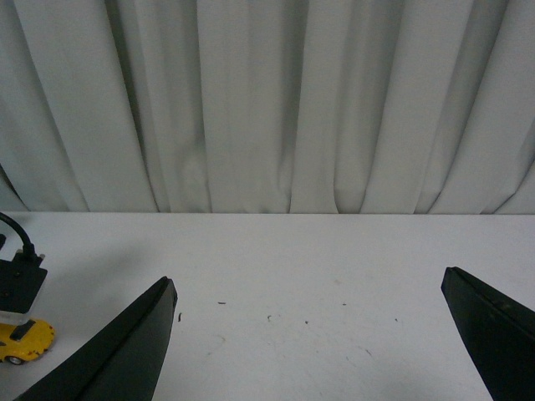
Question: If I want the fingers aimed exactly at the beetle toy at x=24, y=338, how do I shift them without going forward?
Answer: The move is 26.2 cm left and 22.3 cm down.

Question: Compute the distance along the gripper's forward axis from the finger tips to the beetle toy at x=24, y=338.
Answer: Close to 15.0 cm.

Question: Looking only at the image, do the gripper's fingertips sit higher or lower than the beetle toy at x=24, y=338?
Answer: The gripper's fingertips are higher in the image.

